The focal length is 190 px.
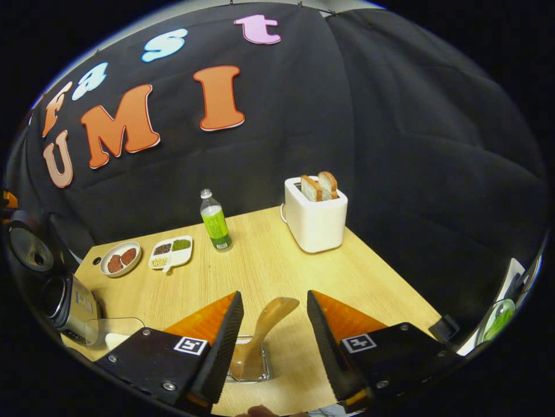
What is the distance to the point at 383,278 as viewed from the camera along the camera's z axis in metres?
0.357

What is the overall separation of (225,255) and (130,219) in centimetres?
52.3

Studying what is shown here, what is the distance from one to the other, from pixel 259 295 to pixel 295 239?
0.215 metres

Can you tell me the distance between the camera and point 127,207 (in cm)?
60.7

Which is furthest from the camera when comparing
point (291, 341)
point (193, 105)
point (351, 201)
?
point (351, 201)

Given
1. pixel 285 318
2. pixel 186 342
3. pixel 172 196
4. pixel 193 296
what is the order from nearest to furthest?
1. pixel 186 342
2. pixel 285 318
3. pixel 193 296
4. pixel 172 196

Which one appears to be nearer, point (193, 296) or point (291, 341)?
point (291, 341)

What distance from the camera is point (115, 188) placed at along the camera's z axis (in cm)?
55.2

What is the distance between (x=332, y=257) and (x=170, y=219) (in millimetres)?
660

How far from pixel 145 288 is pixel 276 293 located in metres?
0.386

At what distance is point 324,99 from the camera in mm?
630

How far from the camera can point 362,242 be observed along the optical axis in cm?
49.2

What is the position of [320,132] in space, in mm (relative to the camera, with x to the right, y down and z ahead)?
(182, -359, 705)

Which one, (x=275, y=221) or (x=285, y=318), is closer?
(x=285, y=318)

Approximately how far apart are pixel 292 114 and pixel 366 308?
738mm

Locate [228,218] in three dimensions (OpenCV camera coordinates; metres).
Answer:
(-0.201, 0.044, 0.735)

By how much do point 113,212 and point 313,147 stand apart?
957 millimetres

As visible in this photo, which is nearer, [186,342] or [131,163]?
[186,342]

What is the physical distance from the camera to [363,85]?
1.797 feet

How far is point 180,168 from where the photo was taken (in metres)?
0.619

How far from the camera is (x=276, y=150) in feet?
2.285

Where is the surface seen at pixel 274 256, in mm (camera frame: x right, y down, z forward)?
(-8, 151, 495)

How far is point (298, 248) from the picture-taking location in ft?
1.688
